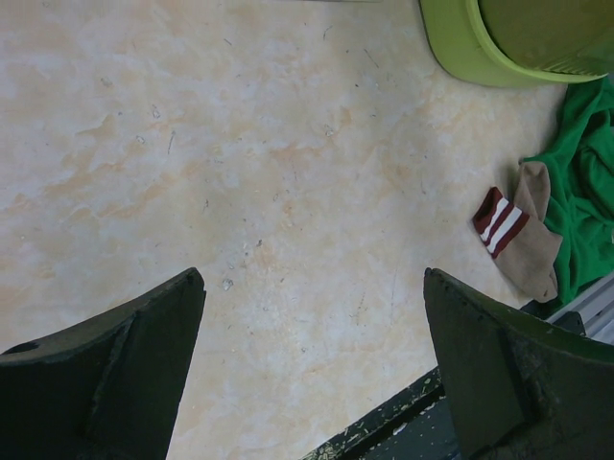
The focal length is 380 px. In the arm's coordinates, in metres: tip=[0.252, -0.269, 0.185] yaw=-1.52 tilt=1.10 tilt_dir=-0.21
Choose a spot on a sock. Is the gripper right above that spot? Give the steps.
Sock: pixel (519, 241)
Going straight down, the gripper lands at: (222, 285)
Error right in the picture: about 0.351 m
Error up in the picture: about 0.053 m
Picture right, in the arm's axes = (cos(yaw), sin(yaw)) = (cos(-1.52), sin(-1.52)) = (0.051, -0.999)
Picture up, in the arm's axes = (-sin(yaw), cos(yaw)) = (0.999, 0.051)
Move = error right * picture right + error up * picture up = 0.351 * (0.051, -0.999) + 0.053 * (0.999, 0.051) = (0.071, -0.348) m
Target = tip + move = (0.252, -0.269) + (0.071, -0.348) = (0.323, -0.617) m
Distance to move = sqrt(0.071^2 + (-0.348)^2) = 0.355 m
Lined up (within 0.02 m)? 0.355 >= 0.02, so no
